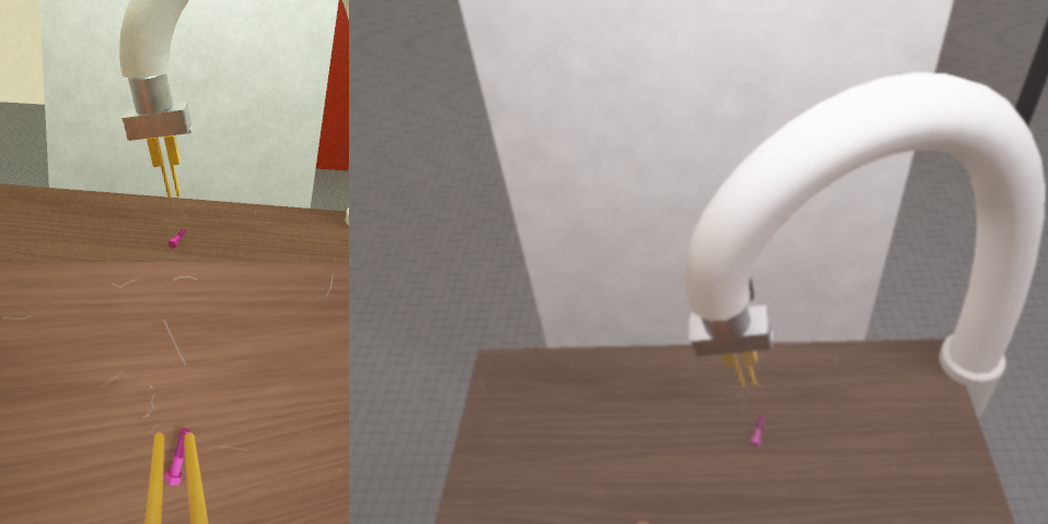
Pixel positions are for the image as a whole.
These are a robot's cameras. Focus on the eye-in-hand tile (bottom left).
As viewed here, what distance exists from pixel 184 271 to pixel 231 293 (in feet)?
0.117

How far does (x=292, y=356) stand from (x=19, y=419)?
20.6 centimetres

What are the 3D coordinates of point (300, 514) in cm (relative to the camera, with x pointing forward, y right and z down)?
(24.5, 13.7, 13.2)

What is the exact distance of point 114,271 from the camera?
0.442 feet

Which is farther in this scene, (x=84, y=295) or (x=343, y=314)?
(x=343, y=314)

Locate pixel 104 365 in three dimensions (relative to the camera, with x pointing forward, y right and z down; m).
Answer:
(0.150, -0.047, -0.018)

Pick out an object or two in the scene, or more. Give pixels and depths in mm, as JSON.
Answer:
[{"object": "bolt", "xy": [177, 461], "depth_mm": 175}]

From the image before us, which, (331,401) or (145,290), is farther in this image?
(331,401)

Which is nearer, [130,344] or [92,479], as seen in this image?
[130,344]

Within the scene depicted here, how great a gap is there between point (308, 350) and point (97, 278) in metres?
0.166

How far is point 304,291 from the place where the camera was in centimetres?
16.7

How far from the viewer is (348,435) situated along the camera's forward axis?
22.4 centimetres

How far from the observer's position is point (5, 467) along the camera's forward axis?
15.6 centimetres

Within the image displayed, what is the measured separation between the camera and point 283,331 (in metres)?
0.173

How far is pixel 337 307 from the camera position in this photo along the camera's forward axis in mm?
177

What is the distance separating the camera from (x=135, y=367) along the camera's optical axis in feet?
0.509

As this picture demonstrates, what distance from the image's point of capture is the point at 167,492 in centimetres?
19.4

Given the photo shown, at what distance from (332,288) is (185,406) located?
14.4 centimetres
